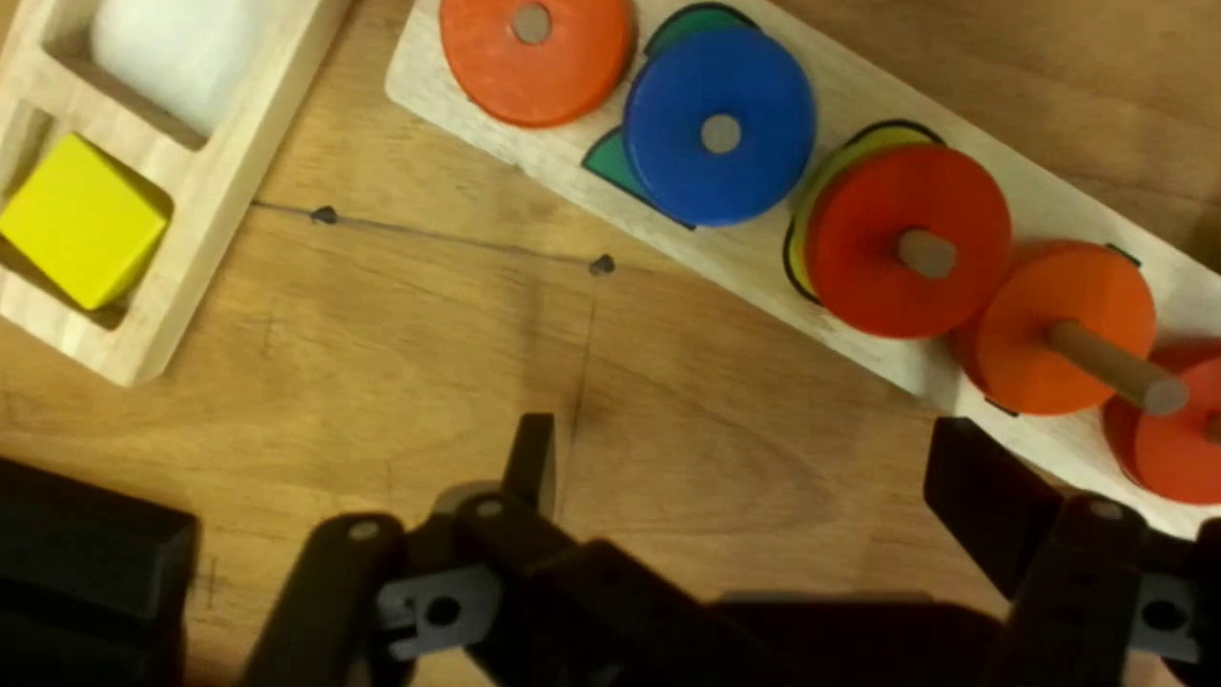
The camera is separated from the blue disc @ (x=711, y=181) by 141 mm.
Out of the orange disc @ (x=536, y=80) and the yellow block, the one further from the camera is the yellow block.
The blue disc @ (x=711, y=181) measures 37 mm across.
